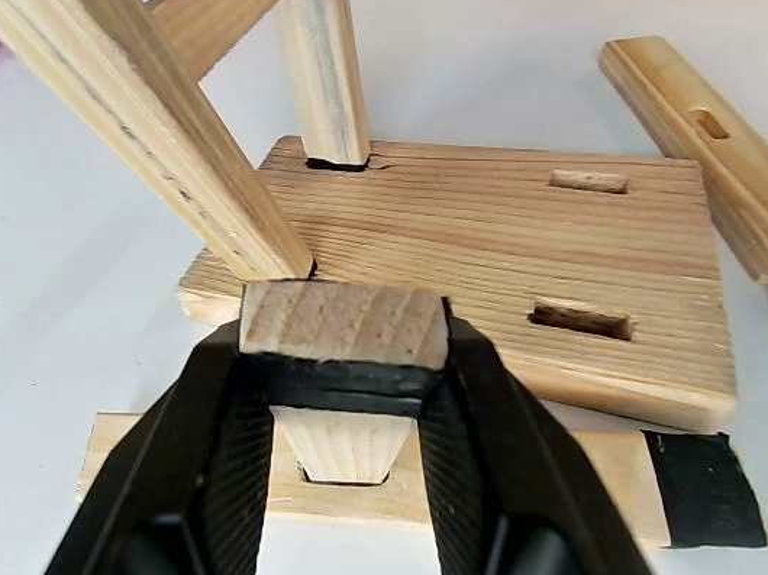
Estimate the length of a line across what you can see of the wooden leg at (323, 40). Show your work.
True span ≈ 3.6 cm
Edge pixels: (283, 46), (353, 36)
Span in pixels = √((353 − 283)² + (46 − 36)²) = 71 px
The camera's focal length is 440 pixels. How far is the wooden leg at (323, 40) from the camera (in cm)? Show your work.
Distance = focal length × true span / span in pixels = 440 × 3.6 / 71 = 22.3 cm
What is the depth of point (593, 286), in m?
0.18
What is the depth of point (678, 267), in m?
0.18
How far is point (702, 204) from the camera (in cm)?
19.9
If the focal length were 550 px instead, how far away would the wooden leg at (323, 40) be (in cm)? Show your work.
Distance = focal length × true span / span in pixels = 550 × 3.6 / 71 = 27.9 cm
